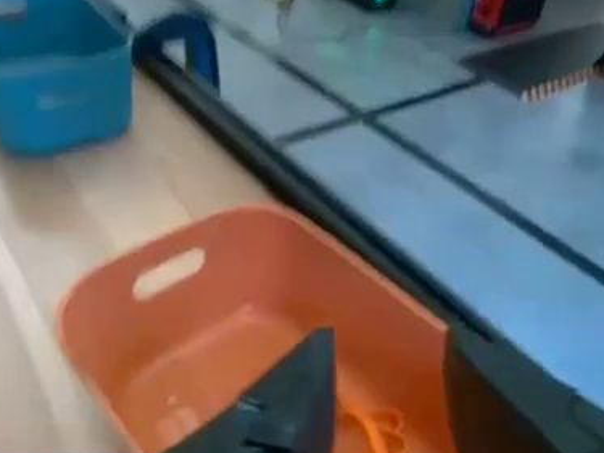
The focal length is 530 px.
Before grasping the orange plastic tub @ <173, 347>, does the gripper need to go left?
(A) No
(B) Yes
B
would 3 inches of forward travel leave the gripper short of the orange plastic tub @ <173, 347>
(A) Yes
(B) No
A
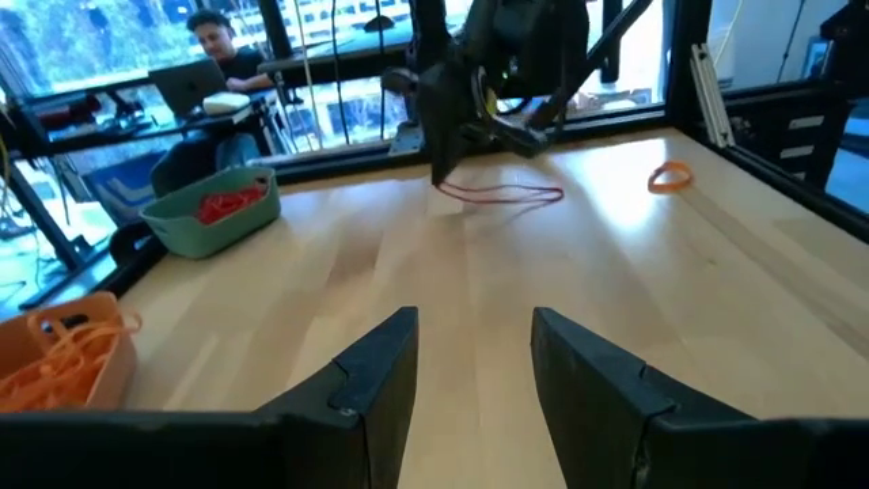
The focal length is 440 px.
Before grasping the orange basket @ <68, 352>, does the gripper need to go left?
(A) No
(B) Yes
B
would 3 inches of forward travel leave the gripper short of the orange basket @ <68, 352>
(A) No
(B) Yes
B
